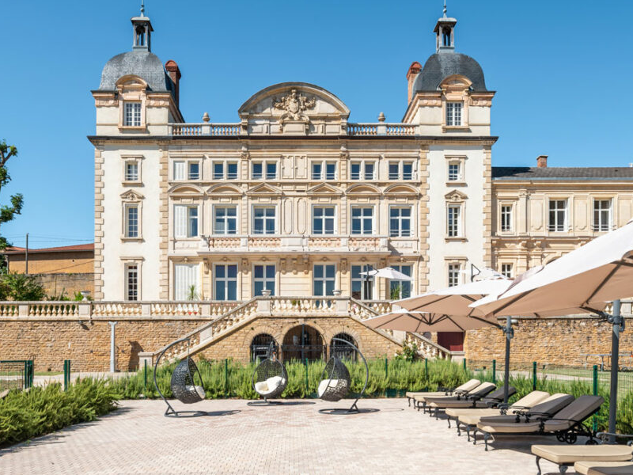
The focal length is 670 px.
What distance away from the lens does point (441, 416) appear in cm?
1458

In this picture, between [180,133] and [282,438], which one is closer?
[282,438]

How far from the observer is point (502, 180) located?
3549 centimetres

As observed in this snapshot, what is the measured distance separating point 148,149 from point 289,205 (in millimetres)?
7867

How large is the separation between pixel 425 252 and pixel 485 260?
10.6ft

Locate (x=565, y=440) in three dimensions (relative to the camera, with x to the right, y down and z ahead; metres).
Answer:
(3.93, 3.21, 10.73)

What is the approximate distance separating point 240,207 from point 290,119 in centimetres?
522

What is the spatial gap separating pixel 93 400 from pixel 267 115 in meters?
22.5

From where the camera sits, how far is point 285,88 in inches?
1363

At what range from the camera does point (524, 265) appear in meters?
35.5

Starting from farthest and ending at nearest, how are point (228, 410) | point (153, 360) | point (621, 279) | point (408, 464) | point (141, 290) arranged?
1. point (141, 290)
2. point (153, 360)
3. point (228, 410)
4. point (408, 464)
5. point (621, 279)

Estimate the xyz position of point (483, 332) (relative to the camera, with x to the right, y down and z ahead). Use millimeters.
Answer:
(6939, 3926, 28113)

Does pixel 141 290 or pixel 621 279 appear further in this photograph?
pixel 141 290

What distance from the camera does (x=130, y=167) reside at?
1359 inches

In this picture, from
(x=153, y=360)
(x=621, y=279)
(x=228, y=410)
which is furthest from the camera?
(x=153, y=360)

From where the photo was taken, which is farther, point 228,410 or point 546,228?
point 546,228

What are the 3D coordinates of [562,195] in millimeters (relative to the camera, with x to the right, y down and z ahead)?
(13031, -2243, 36013)

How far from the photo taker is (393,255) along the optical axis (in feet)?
112

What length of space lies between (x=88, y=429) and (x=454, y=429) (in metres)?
7.17

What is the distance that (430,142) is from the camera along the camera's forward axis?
35.0 metres

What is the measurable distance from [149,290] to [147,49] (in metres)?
13.4

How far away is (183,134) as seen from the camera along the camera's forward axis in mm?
34775

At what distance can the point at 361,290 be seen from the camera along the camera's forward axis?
33.8m
